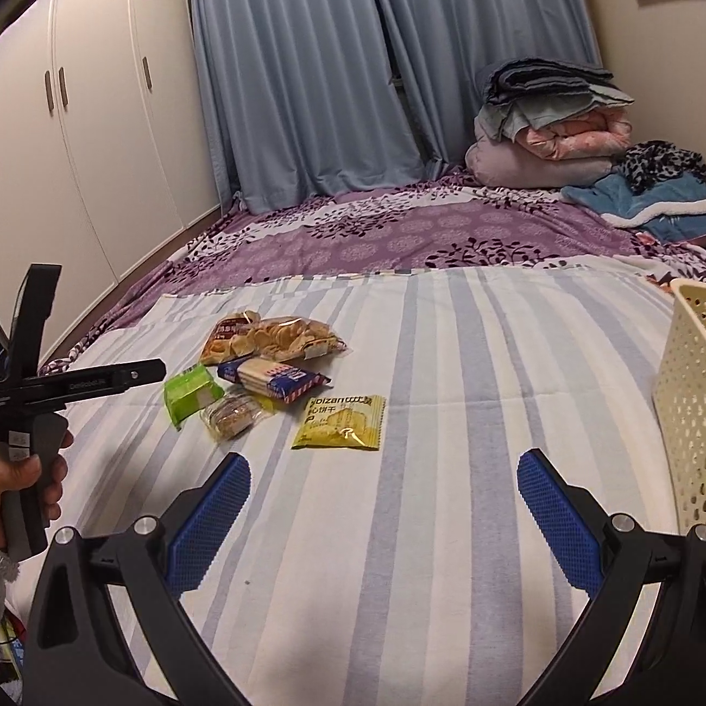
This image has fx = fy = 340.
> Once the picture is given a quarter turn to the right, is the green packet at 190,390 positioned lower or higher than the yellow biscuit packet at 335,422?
higher
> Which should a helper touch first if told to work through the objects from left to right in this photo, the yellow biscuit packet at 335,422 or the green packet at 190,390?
the green packet
